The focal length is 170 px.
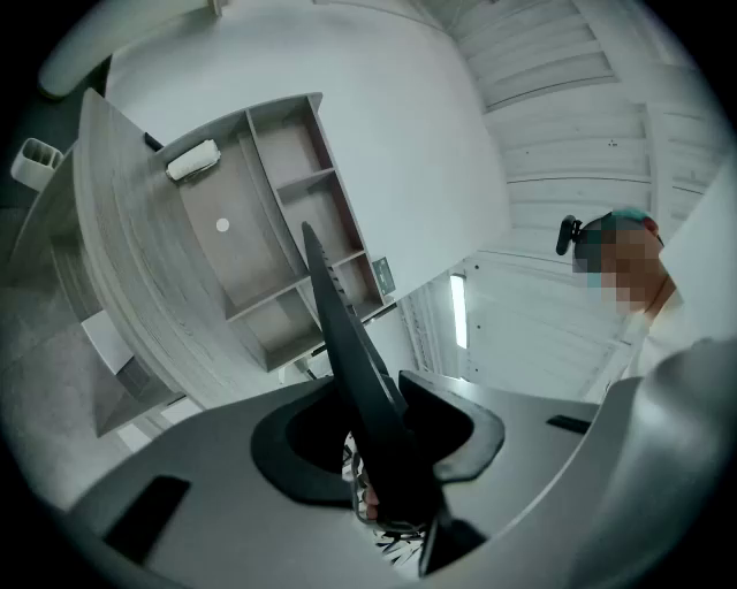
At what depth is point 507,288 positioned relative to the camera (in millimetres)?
1794

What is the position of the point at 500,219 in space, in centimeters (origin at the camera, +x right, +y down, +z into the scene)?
(110.8, -62.1, 122.6)

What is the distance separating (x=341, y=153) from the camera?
2.041ft

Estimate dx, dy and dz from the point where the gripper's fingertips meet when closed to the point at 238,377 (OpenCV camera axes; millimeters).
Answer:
(-391, 199, 295)

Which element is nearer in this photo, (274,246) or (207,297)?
(207,297)

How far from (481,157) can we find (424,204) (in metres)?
0.773

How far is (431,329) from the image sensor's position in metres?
3.040

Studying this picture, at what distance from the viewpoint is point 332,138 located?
0.587 meters

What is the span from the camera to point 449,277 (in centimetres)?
220.5

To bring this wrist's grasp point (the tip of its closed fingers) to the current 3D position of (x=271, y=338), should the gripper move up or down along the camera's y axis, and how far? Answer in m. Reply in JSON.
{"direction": "down", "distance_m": 0.155}

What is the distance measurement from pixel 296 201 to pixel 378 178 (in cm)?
38.3

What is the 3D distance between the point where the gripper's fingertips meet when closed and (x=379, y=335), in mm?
2748

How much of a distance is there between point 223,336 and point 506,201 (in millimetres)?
2062

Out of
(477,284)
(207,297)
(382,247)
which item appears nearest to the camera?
(207,297)

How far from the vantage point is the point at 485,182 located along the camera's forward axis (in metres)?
1.043

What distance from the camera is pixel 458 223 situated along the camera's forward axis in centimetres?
100.7

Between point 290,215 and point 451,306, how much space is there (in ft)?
7.964

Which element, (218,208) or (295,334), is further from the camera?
(295,334)

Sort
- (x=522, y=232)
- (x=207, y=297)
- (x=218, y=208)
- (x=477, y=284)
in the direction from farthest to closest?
(x=477, y=284), (x=522, y=232), (x=218, y=208), (x=207, y=297)

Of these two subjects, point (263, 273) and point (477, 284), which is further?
point (477, 284)

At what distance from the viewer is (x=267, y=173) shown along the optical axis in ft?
1.420

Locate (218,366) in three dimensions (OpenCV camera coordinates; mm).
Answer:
(-388, 191, 340)

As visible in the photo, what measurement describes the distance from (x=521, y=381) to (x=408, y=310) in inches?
88.15

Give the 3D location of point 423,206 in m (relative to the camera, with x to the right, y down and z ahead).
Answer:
(0.281, -0.457, 0.859)

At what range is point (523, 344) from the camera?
185.5 centimetres

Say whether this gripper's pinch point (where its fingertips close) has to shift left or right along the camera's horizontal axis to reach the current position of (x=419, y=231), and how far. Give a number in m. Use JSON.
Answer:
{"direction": "right", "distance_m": 0.256}

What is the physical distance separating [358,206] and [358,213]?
30mm
